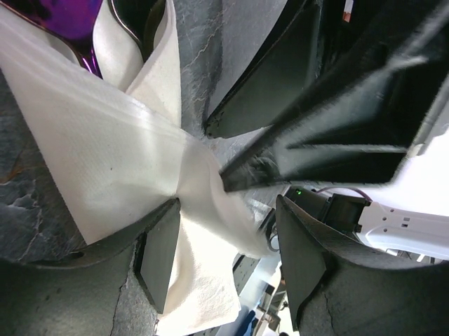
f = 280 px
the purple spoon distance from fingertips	10.5 cm.
